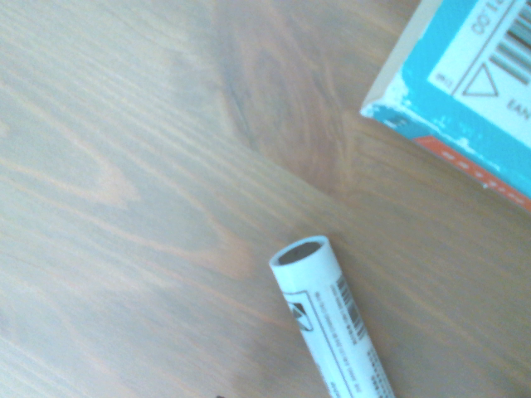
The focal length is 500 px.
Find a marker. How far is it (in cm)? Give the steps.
Location: (307, 269)
Opposite edges: (303, 337), (359, 313)
Size in pixels = √((359 - 303)² + (337 - 313)²) = 61 px
True size ≈ 1.6 cm
Depth = focal length · true size / size in pixels = 500 · 1.6 / 61 = 13.1 cm
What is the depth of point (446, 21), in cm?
9.5
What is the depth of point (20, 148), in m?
0.143
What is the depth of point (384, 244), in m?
0.138
